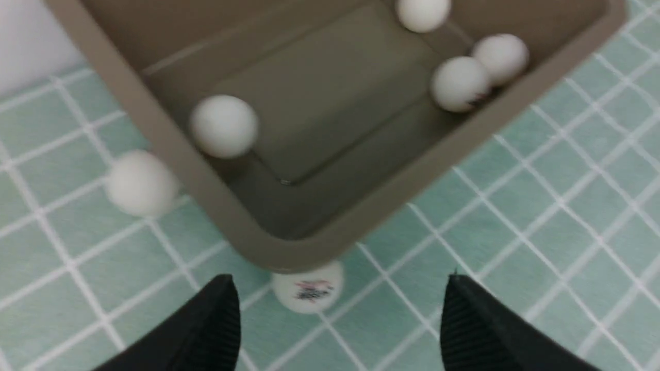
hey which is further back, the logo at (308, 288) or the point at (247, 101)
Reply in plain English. The point at (247, 101), I'd say.
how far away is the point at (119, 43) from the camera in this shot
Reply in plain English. It's roughly 13 inches from the lens.
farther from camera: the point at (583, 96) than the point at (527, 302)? Yep.
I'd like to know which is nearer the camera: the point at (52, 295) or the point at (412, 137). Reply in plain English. It looks like the point at (52, 295) is nearer.
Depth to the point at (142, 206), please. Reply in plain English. About 11 inches from the camera.
